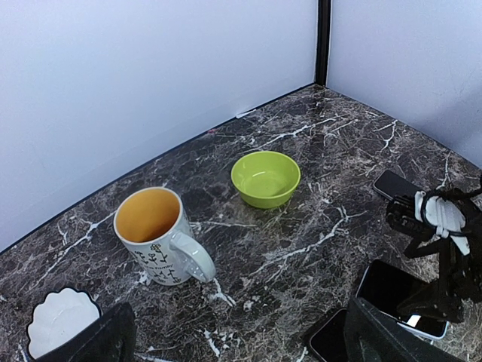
> Along the viewing direction, how far away is the small white scalloped dish at (68, 311)?
30.1 cm
> Please state the horizontal and vertical adjustment that aligns the gripper's axis with the small white scalloped dish at (68, 311).
Left by 25.6 cm, then down by 21.3 cm
> Estimate the straight-line distance from the gripper tips to the green bowl at (265, 176).
38.3 cm
> What's the forward offset of the orange-lined mug at (151, 224) from the fingertips along the tool axis?
22.7 cm
> The gripper needs to line up with the orange-lined mug at (151, 224); what side-to-side move does that take?
Left by 11.9 cm
> The phone at (385, 286), relative to the gripper: left side or right side?
Right
